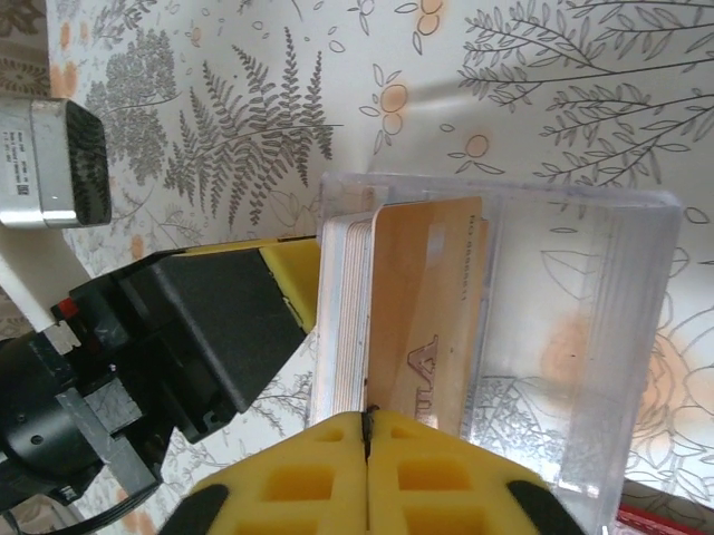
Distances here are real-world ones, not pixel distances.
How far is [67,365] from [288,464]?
96 millimetres

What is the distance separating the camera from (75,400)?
0.13 meters

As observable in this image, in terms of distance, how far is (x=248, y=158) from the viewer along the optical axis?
23.9cm

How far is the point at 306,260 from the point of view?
0.16 m

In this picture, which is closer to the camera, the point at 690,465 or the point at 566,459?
the point at 690,465

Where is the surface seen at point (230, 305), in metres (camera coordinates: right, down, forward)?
(-0.044, 0.013, 0.146)

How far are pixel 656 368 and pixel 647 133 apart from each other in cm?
6.9

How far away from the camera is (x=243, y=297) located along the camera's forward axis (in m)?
0.15

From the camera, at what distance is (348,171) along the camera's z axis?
195 millimetres

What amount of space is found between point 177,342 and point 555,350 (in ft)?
0.42

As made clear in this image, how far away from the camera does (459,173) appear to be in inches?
6.39

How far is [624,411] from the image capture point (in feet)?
0.44

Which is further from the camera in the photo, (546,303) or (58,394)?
(546,303)

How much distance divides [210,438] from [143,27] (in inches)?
11.28

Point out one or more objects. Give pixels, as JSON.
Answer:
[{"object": "clear box", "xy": [580, 279]}, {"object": "tan card", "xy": [430, 301]}]

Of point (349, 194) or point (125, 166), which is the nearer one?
point (349, 194)

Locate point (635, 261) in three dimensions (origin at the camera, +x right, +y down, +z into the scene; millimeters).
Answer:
(82, -2, 129)

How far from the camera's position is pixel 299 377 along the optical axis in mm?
228
